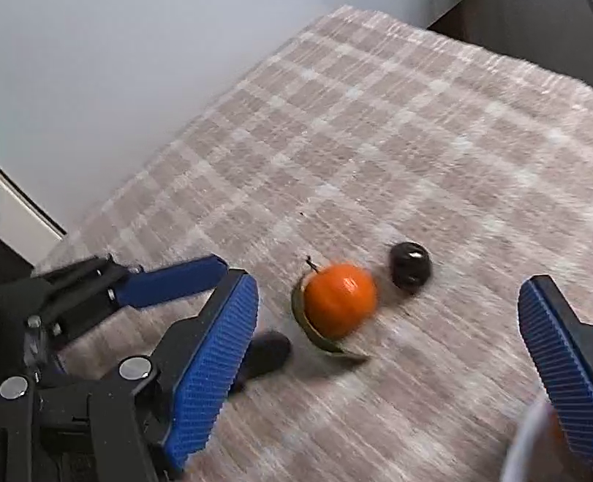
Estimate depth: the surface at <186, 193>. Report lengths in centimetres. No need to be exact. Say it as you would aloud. thirty-three centimetres
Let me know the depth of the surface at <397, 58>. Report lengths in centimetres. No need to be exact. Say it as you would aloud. thirty-three centimetres
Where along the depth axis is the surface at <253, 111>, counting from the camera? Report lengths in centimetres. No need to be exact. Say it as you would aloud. thirty-five centimetres
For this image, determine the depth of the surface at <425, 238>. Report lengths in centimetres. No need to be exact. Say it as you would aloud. twenty-five centimetres
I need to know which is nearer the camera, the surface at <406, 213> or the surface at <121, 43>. the surface at <406, 213>
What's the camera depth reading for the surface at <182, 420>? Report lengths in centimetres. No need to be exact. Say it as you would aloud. eight centimetres
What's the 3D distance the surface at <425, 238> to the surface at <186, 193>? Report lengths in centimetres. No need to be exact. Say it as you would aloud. eighteen centimetres
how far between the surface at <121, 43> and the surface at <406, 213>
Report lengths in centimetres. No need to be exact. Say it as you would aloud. twenty-six centimetres
